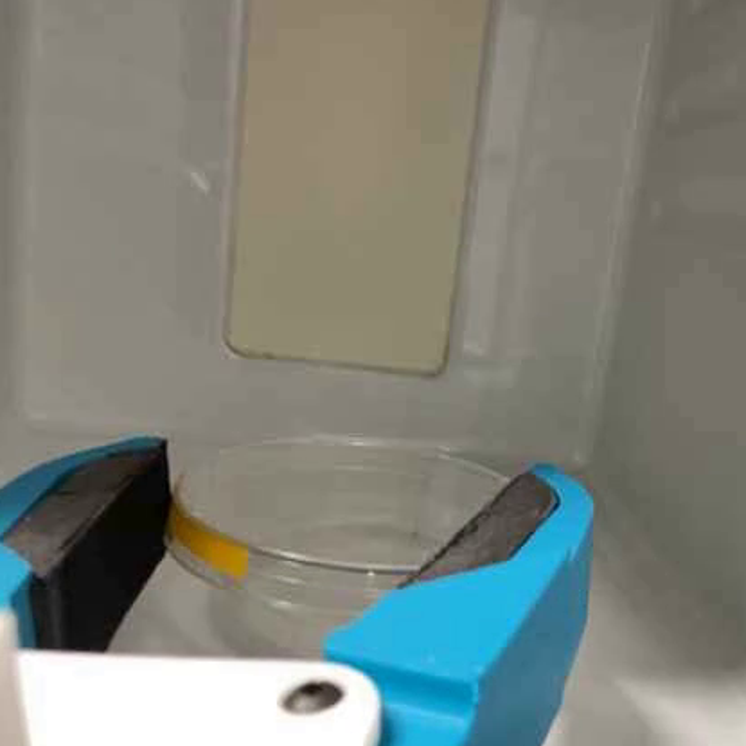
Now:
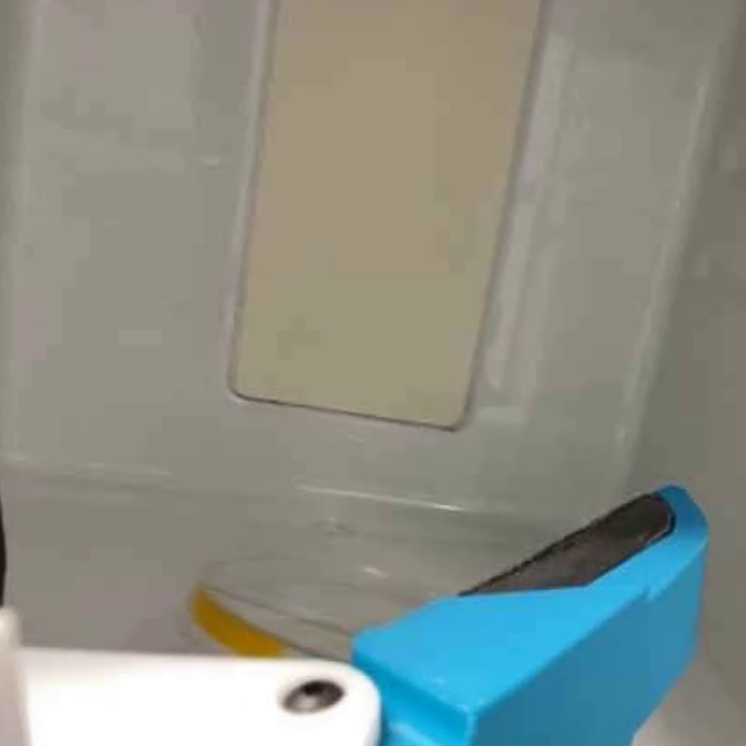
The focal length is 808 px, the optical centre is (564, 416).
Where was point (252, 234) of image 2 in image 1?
[239, 202]
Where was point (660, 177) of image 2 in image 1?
[610, 131]
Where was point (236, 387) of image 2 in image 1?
[230, 342]
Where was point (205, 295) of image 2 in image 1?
[200, 260]
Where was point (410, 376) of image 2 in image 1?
[391, 327]
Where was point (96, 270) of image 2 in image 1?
[100, 241]
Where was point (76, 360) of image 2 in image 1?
[87, 325]
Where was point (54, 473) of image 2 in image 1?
[73, 429]
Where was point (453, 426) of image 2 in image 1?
[434, 372]
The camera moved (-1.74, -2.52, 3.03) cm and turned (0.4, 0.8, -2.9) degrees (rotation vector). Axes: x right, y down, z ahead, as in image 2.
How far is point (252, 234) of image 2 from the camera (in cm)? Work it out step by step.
Same point in image 1: (239, 202)
Lens distortion: small
Corrected for the turn = (239, 202) rotated by (-0.4, -0.8, 2.9) degrees = (238, 190)
Parallax in y = 190 − 234 = -44 px
Pixels from centre = 190 − 416 = -226 px
Depth = (focal length × move down − pixels from centre × move ahead) / parallax = (808 × (-2.52) − (-226) × 3.03) / (-44) = (-2036.16 − (-684.78)) / (-44) = -1351.38 / (-44) = 30.7 cm
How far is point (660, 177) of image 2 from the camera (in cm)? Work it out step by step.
Same point in image 1: (610, 131)
Lens distortion: small
Corrected for the turn = (610, 131) rotated by (-0.4, -0.8, 2.9) degrees = (613, 140)
Parallax in x = 613 − 660 = -47 px
Pixels from centre = 613 − 564 = 49 px
Depth = (focal length × move right − pixels from centre × move ahead) / parallax = (808 × (-1.74) − 49 × 3.03) / (-47) = (-1405.92 − 148.47) / (-47) = -1554.39 / (-47) = 33.1 cm
